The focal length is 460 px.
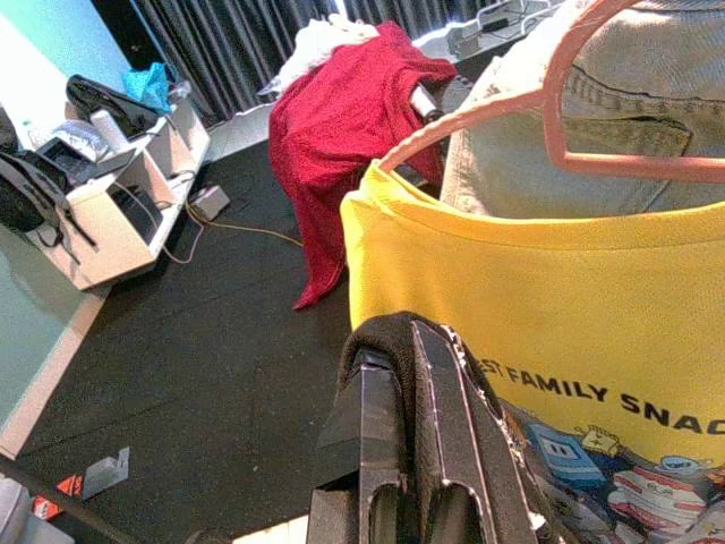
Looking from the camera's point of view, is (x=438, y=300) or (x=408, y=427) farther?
(x=438, y=300)

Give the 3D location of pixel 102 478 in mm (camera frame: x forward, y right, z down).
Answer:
(1193, -681, 537)

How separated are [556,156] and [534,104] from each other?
0.023 meters

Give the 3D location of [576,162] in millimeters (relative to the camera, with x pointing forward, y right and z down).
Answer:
(188, 86, -45)

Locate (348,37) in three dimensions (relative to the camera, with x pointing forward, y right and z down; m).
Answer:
(1.625, -0.059, -0.827)

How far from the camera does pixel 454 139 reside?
26.2 cm

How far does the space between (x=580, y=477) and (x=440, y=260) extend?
16.7 cm

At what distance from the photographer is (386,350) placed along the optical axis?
85 mm

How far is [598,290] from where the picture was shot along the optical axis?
19.0 centimetres

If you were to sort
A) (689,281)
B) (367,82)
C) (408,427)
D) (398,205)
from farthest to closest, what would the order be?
(367,82) → (398,205) → (689,281) → (408,427)

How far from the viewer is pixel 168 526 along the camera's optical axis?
1.009m

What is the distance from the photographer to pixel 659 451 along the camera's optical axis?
0.229 m

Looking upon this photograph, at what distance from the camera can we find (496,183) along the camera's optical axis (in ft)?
0.790

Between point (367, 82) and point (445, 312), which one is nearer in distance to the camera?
point (445, 312)

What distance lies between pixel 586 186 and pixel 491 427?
0.550ft

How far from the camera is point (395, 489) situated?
6.5 centimetres

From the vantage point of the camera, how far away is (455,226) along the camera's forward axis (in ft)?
0.703

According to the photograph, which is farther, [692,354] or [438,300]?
[438,300]

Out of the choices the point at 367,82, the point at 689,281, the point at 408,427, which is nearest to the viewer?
the point at 408,427

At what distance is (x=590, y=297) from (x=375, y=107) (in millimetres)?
1101

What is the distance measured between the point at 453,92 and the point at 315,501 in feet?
3.874

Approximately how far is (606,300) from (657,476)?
12.0 centimetres

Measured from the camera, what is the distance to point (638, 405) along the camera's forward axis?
0.714ft
